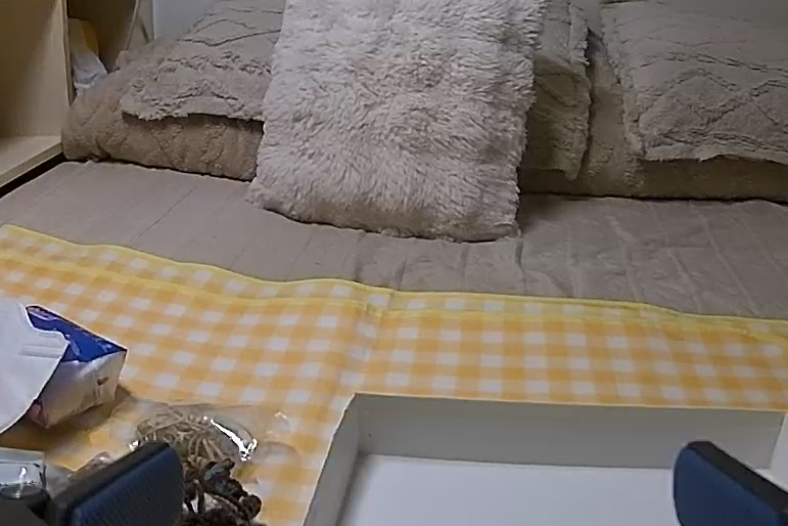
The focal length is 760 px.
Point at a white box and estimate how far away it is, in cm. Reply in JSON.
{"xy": [460, 525], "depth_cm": 45.1}
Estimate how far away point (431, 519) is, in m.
0.46
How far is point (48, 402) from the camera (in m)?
0.48
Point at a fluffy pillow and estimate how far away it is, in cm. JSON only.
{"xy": [398, 95], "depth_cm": 89.6}
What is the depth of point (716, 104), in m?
1.01
